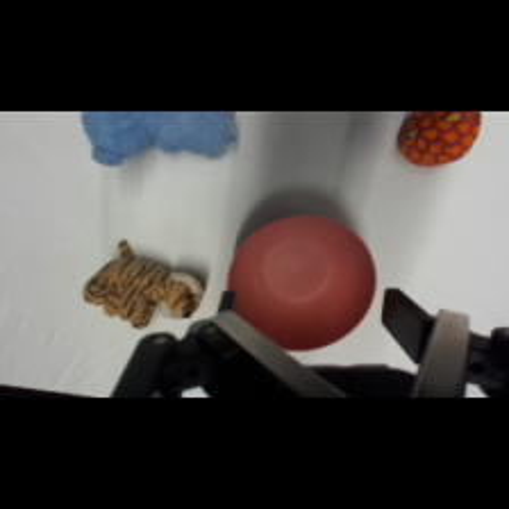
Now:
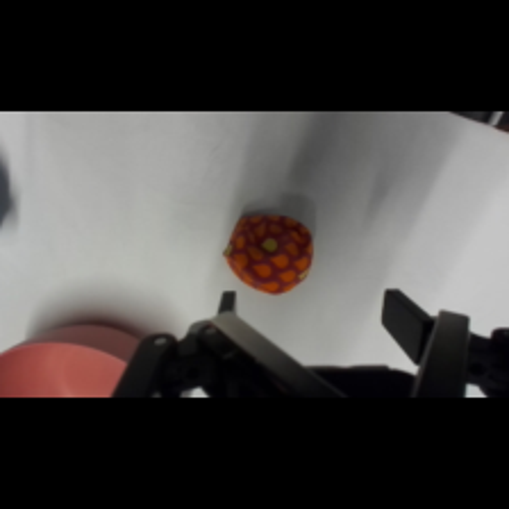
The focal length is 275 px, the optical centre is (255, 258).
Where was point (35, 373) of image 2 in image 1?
[251, 263]
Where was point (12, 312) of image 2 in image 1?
[228, 221]
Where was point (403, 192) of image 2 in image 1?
out of view
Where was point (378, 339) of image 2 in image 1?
out of view
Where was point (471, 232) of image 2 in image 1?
out of view
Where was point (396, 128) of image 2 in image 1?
out of view
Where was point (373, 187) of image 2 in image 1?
out of view
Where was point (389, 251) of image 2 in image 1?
out of view
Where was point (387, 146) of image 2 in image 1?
out of view
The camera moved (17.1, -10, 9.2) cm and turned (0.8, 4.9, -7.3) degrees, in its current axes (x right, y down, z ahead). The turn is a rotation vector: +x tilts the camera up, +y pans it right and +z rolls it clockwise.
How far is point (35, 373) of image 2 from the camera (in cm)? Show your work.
In image 1: (251, 263)
Lens distortion: small
Without the rotation = (251, 263) rotated by (-0.8, -4.9, 7.3) degrees = (227, 265)
Shift in x = 227 - 35 = 192 px
Pixels from centre = 227 - 255 = -28 px
Depth = (focal length * move right - pixels from centre * move ahead) / shift = (275 * 17.1 - (-28) * 9.2) / 192 = (4702.5 - (-257.6)) / 192 = 4960.1 / 192 = 25.8 cm
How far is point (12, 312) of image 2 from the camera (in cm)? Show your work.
In image 1: (228, 221)
Lens distortion: small
Without the rotation = (228, 221) rotated by (-0.8, -4.9, 7.3) degrees = (209, 220)
Shift in x = 209 - 12 = 197 px
Pixels from centre = 209 - 255 = -46 px
Depth = (focal length * move right - pixels from centre * move ahead) / shift = (275 * 17.1 - (-46) * 9.2) / 197 = (4702.5 - (-423.2)) / 197 = 5125.7 / 197 = 26.0 cm
